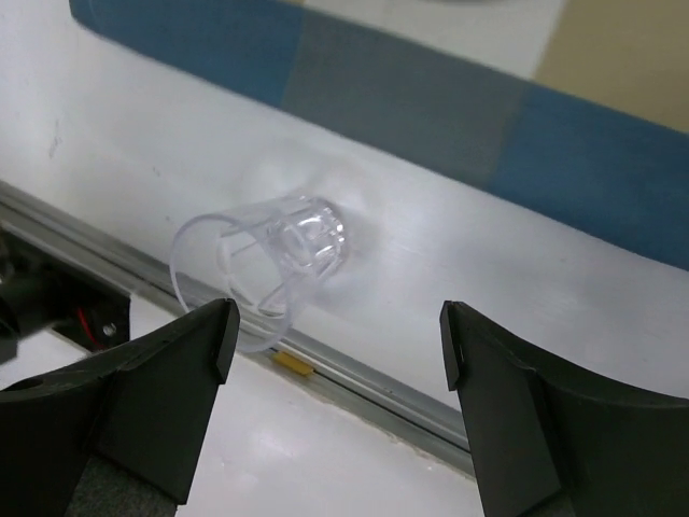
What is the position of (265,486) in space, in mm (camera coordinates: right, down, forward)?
(-90, 234, 426)

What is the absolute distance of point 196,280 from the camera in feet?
1.22

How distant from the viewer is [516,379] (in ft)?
0.28

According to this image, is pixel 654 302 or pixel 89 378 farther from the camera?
pixel 654 302

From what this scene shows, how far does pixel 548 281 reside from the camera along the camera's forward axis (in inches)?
9.87

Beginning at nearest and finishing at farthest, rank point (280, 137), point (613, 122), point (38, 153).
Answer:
point (613, 122)
point (280, 137)
point (38, 153)

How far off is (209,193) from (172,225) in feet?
0.18

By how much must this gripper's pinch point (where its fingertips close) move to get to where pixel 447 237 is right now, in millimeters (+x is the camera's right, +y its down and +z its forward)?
(65, -30, 118)

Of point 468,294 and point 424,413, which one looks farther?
point 424,413

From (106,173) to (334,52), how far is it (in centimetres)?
24.7

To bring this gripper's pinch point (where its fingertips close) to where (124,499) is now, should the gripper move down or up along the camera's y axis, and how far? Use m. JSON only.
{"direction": "down", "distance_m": 0.030}

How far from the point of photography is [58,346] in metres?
0.49

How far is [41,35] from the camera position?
347 mm

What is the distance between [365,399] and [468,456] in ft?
0.29

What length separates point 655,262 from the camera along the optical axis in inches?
8.83

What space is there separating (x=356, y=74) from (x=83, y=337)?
1.386 feet

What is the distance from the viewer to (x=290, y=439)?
1.261ft

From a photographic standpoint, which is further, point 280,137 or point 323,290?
point 323,290

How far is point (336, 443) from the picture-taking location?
14.20 inches

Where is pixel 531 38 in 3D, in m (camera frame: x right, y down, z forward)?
(0.088, -0.108, 0.208)

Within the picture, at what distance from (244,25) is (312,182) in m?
0.11

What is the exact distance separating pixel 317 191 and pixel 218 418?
0.27 m

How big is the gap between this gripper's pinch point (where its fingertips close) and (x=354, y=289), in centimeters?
16.0

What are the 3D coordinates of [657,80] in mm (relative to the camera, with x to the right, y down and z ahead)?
(141, -82, 194)

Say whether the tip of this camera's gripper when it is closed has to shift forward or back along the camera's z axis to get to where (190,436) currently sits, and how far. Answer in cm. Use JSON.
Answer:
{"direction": "back", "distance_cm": 3.5}

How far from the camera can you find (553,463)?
0.07 m

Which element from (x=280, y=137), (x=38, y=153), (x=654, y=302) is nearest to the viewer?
(x=654, y=302)
